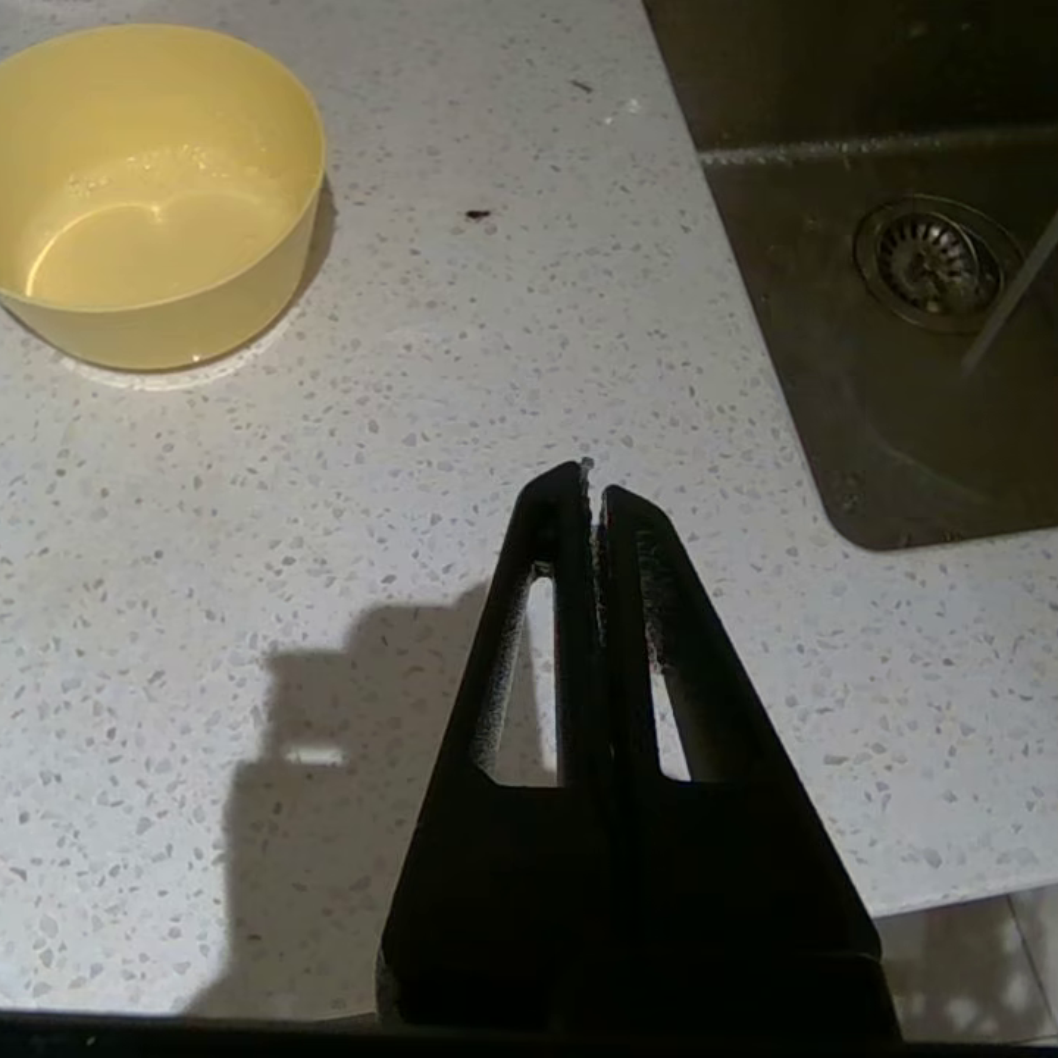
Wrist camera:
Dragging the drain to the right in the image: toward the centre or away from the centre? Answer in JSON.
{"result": "away from the centre"}
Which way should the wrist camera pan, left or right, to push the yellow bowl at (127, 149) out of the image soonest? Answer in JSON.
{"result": "right"}
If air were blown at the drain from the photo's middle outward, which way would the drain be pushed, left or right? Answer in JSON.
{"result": "right"}
